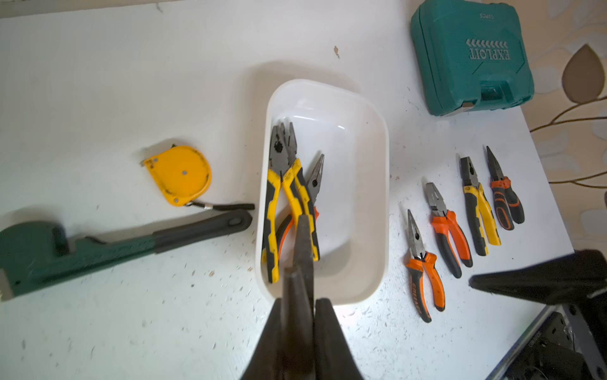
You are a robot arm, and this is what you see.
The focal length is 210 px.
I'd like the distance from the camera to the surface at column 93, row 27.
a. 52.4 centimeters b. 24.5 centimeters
b
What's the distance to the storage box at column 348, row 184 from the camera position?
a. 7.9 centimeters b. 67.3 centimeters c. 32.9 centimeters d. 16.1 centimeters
c
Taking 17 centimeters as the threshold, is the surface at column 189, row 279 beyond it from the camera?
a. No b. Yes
b
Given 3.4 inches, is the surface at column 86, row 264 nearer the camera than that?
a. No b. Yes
a
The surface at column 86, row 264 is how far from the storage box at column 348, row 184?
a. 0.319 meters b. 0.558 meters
a
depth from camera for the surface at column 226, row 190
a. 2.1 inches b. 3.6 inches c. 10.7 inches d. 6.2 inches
c
